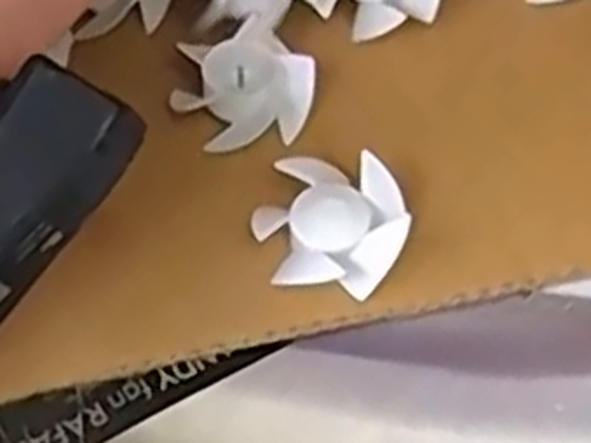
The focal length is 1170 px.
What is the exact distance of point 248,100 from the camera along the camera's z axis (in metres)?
0.38

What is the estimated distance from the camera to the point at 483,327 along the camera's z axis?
35.9 centimetres

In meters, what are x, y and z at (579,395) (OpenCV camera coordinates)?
(0.084, 0.051, 0.350)

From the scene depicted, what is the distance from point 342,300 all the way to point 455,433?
0.05 m

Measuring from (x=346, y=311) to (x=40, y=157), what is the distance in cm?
11.4

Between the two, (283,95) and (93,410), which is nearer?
(93,410)

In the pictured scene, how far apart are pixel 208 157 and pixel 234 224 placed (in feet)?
0.09

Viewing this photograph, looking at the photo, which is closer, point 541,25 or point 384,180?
point 384,180

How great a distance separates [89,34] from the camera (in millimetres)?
408

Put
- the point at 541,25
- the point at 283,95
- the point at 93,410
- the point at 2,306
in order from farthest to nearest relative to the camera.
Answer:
the point at 541,25
the point at 283,95
the point at 93,410
the point at 2,306

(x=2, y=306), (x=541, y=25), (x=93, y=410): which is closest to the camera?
(x=2, y=306)

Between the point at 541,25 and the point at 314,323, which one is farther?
the point at 541,25

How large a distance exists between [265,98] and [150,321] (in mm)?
82

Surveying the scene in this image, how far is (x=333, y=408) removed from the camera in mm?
343

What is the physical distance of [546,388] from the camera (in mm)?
351

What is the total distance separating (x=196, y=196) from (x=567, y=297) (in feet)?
0.39

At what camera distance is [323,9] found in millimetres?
399

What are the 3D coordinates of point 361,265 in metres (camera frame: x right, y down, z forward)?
(0.019, 0.013, 0.348)

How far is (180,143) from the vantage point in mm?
382

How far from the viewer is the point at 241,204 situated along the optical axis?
1.207 ft

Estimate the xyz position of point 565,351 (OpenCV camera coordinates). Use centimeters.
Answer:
(8.1, 3.9, 35.8)

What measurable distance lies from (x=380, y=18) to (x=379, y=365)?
119 mm

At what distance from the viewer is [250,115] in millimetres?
379
